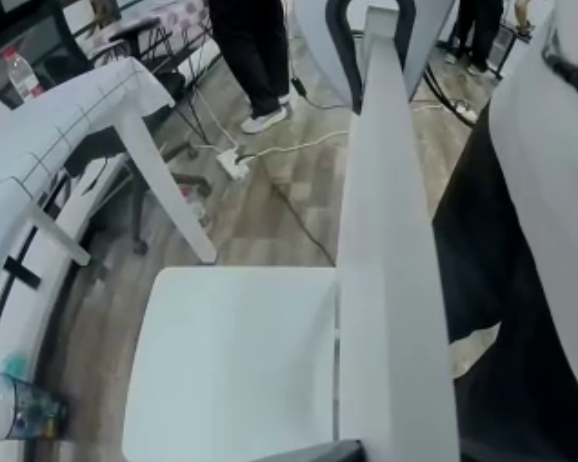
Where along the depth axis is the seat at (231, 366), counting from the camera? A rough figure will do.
I'd estimate 47 cm.
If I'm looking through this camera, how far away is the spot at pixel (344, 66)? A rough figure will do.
Estimated at 19 cm.
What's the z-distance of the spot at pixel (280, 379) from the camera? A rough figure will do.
Estimated at 42 cm.
